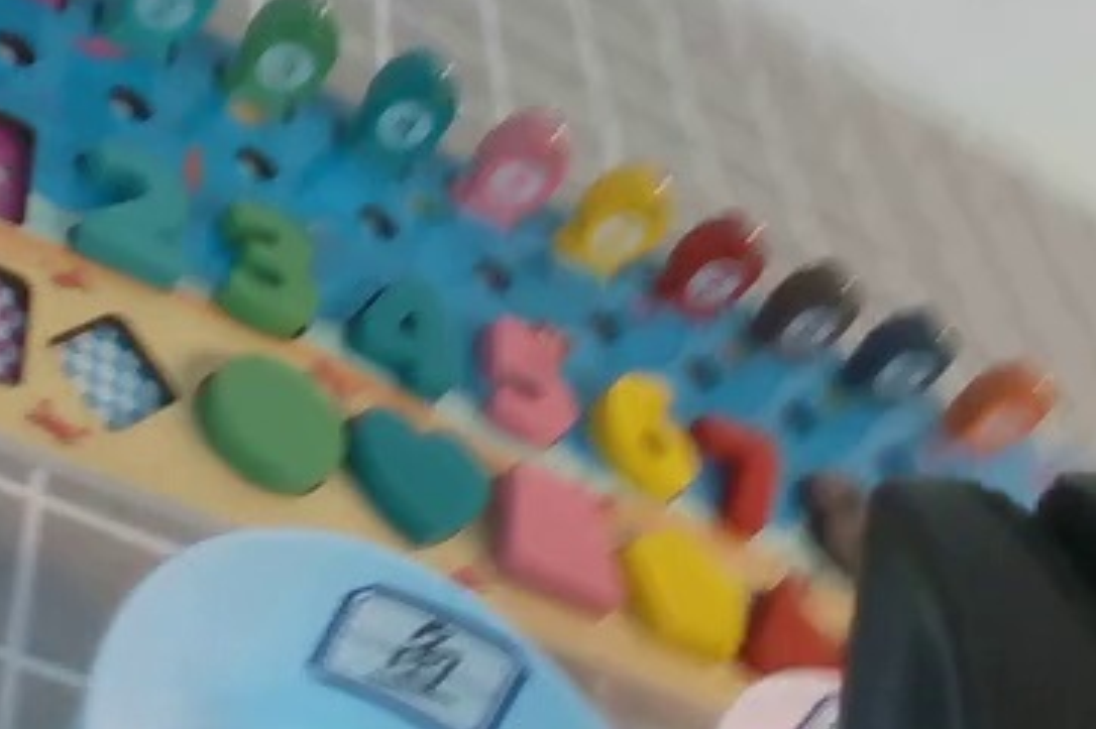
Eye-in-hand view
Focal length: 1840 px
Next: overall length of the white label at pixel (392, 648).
0.036 meters

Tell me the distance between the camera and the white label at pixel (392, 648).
0.346 meters

